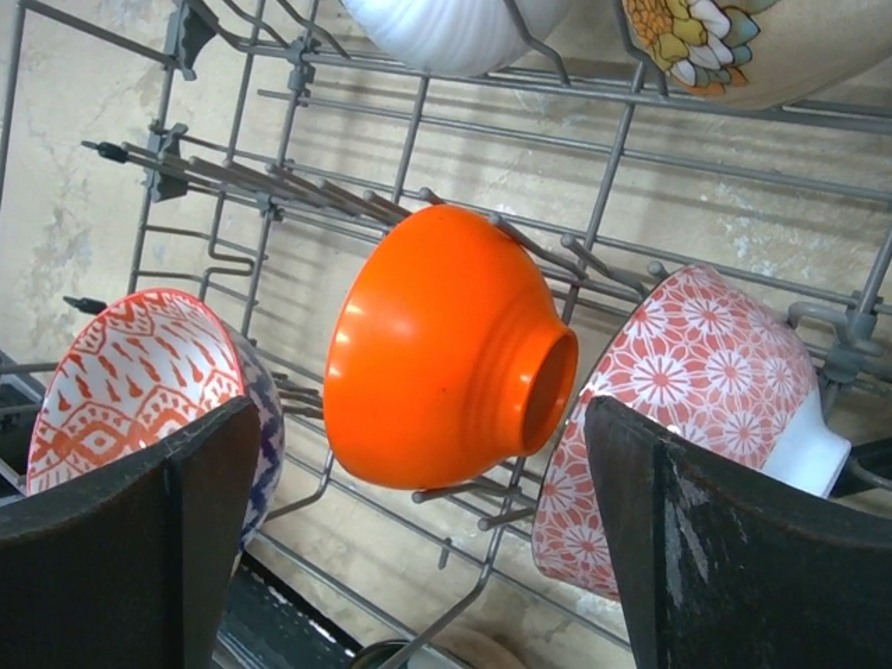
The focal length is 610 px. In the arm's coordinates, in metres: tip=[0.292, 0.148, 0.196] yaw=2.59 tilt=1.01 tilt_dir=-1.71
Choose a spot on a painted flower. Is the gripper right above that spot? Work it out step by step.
Painted flower: pixel (694, 32)
Going straight down, the gripper lands at: (515, 389)
Gap right in the picture ≈ 0.050 m
Gap up in the picture ≈ 0.111 m
Picture right, in the arm's axes = (cos(yaw), sin(yaw)) = (cos(2.59), sin(2.59)) = (-0.852, 0.524)
Picture up, in the arm's axes = (-sin(yaw), cos(yaw)) = (-0.524, -0.852)
Move = gap right × picture right + gap up × picture up = 0.050 × (-0.852, 0.524) + 0.111 × (-0.524, -0.852) = (-0.101, -0.068) m
Target = tip + move = (0.292, 0.148) + (-0.101, -0.068) = (0.191, 0.080) m
Length of the move = √((-0.101)² + (-0.068)²) = 0.122 m
Lined up (within 0.02 m)? 0.122 ≥ 0.02, so no
